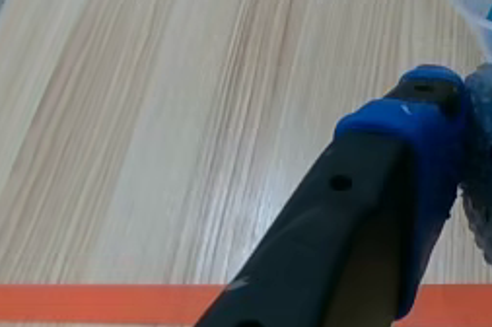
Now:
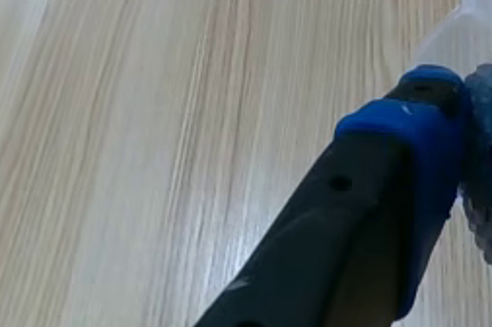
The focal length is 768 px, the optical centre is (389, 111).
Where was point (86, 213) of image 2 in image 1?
[149, 79]
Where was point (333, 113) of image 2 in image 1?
[376, 0]
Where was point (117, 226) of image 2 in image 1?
[177, 90]
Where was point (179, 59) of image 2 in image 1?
out of view
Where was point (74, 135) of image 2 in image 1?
[141, 17]
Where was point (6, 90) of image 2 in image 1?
out of view
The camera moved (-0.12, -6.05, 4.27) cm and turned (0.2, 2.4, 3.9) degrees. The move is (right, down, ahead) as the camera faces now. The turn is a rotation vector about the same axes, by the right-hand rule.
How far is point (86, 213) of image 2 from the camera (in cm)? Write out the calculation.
In image 1: (149, 79)
Lens distortion: small
With the camera's turn undone = (149, 79) rotated by (-0.2, -2.4, -3.9) degrees = (112, 99)
Shift in y = 99 - 213 = -114 px
Pixels from centre = 99 - 111 = -12 px
Depth = (focal length * move down - pixels from centre * move ahead) / shift = (768 * (-6.05) - (-12) * 4.27) / (-114) = (-4646.4 - (-51.24)) / (-114) = -4595.16 / (-114) = 40.3 cm
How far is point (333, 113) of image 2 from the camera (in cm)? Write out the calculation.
In image 1: (376, 0)
Lens distortion: small
With the camera's turn undone = (376, 0) rotated by (-0.2, -2.4, -3.9) degrees = (336, 5)
Shift in y = 5 - 113 = -108 px
Pixels from centre = 5 - 111 = -106 px
Depth = (focal length * move down - pixels from centre * move ahead) / shift = (768 * (-6.05) - (-106) * 4.27) / (-108) = (-4646.4 - (-452.62)) / (-108) = -4193.78 / (-108) = 38.8 cm
